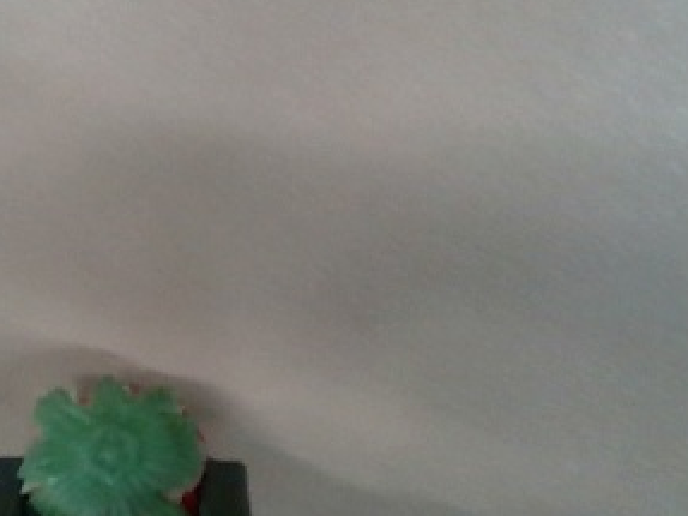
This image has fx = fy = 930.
Prompt: How far is the strawberry at pixel x=111, y=486 from where the picture was taken (cm)? Reply in plain English.
Response: The photo places the strawberry at pixel x=111, y=486 at a depth of 13.7cm.

Prompt: distance from camera to point x=63, y=92 (cm)? Reply in plain English.
Response: Point x=63, y=92 is at a depth of 15.1cm.

Prompt: How far away from the viewer does point x=545, y=75 sit (cm)? Reply in plain English.
Response: The photo places point x=545, y=75 at a depth of 16.2cm.

Prompt: What depth does the camera see point x=324, y=37 at (cm)? Reply in plain English.
Response: From where the picture was taken, point x=324, y=37 is about 15.5cm away.

Prompt: the depth at point x=46, y=514 (cm)? Reply in plain English.
Response: Point x=46, y=514 is at a depth of 13.8cm.

